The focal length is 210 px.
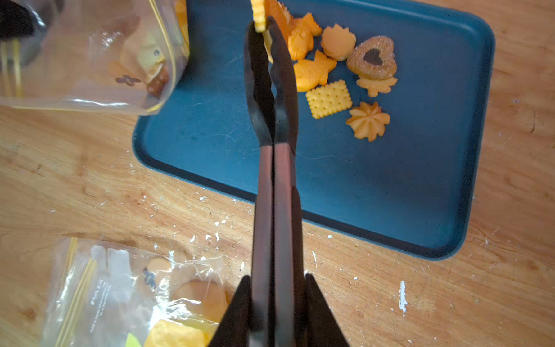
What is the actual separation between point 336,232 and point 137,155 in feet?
0.795

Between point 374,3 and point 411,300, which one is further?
point 374,3

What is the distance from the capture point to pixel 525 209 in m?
0.225

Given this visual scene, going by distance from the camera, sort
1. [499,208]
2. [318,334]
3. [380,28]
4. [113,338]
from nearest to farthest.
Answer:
[318,334], [113,338], [499,208], [380,28]

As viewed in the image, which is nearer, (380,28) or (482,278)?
(482,278)

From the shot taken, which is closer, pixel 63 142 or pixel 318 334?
pixel 318 334

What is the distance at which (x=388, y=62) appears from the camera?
22.2 centimetres

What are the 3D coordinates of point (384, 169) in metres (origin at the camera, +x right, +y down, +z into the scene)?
(0.120, -0.004, 0.235)

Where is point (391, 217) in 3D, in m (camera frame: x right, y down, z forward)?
(0.125, 0.044, 0.229)

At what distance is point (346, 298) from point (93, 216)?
0.310 meters

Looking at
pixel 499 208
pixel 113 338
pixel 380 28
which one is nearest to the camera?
pixel 113 338

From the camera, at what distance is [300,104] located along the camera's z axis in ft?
0.820

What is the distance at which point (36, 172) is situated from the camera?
26.9 cm

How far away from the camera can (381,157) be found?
23.7cm

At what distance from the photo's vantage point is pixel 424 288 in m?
0.222

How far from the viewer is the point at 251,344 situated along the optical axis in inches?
2.81

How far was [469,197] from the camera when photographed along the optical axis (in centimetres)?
21.7

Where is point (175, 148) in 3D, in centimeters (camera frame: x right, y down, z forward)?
(-12.5, -2.9, 25.6)

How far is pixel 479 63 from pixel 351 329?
31.7 cm

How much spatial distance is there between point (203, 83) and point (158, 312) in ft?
0.772

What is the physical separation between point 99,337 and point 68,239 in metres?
0.115

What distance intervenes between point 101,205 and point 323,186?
0.269 metres

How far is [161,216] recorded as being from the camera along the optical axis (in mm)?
251
